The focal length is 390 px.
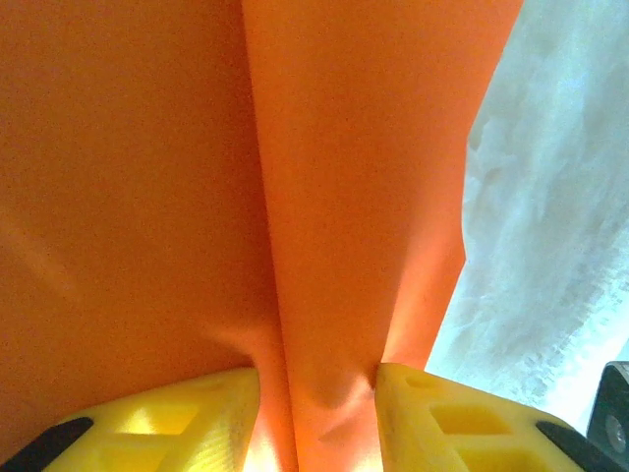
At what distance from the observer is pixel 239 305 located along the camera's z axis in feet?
0.262

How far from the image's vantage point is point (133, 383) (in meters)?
0.073

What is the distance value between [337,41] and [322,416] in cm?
9.1

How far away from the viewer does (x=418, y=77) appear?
81 mm

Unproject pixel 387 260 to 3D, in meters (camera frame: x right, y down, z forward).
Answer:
(0.020, 0.005, 0.096)

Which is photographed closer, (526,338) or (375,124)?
(375,124)

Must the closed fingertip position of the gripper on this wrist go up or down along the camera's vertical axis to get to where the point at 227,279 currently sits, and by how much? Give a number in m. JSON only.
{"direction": "up", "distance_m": 0.026}

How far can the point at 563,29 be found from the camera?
0.109m

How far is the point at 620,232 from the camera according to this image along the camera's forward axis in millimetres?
243

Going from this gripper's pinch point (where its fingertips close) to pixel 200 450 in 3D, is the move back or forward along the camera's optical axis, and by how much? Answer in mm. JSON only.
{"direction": "back", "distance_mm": 36}

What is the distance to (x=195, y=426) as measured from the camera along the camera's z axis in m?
0.062

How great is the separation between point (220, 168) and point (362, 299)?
0.160 ft

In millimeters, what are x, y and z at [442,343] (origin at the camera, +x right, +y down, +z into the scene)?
(52, 40, 149)

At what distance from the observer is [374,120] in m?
0.079

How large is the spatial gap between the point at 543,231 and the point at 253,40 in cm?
15.2

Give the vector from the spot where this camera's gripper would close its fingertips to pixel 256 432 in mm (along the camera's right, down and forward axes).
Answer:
(-14, 15, 5)

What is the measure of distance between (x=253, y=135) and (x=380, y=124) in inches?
1.12

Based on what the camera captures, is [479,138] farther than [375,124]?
Yes

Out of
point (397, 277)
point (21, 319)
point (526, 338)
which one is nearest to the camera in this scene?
point (21, 319)

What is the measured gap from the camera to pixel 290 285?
3.31 inches

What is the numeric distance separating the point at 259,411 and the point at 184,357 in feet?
0.101

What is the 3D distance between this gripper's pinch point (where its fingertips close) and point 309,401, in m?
0.012

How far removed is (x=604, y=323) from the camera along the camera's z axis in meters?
0.344

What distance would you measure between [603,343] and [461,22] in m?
0.437

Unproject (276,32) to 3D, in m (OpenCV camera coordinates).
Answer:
(-0.005, -0.033, 0.061)

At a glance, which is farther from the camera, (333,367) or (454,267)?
(454,267)

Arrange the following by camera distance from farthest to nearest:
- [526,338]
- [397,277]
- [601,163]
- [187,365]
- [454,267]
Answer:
[526,338]
[601,163]
[454,267]
[397,277]
[187,365]
